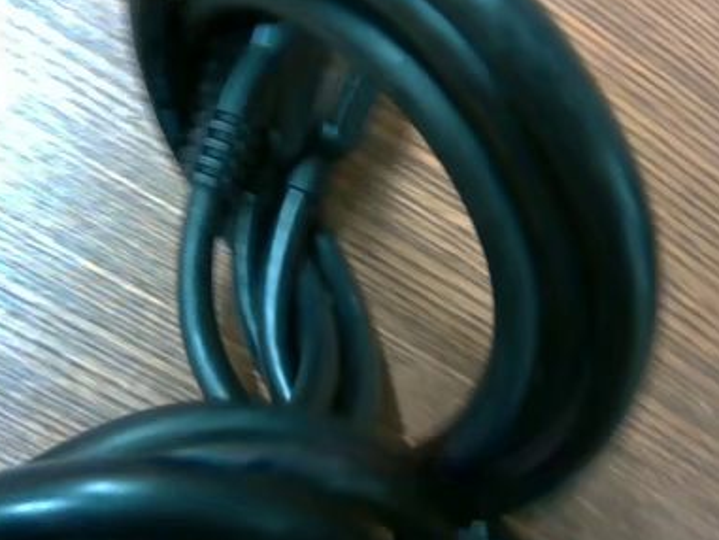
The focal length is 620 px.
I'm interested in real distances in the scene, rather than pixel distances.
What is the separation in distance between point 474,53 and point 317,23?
0.073ft

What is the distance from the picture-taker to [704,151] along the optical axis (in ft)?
0.463

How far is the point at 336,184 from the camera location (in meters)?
0.116

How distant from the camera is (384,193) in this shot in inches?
4.67

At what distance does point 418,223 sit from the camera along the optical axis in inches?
4.70

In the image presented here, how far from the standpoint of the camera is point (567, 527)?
0.380 ft

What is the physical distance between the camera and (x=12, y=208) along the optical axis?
0.101m

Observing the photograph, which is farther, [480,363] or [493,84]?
[480,363]

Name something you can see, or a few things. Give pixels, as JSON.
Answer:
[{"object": "cables", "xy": [387, 333]}]

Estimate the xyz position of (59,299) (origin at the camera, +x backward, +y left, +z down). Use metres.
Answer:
(-0.101, 0.049, 0.005)

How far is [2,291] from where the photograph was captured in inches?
3.89

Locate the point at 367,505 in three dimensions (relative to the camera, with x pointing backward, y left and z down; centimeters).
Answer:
(-8.2, -0.1, 3.2)

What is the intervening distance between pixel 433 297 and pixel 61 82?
76 mm

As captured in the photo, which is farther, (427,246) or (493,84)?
(427,246)

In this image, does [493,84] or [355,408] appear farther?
[355,408]

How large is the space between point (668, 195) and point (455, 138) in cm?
8.7

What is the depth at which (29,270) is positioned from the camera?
0.329 ft
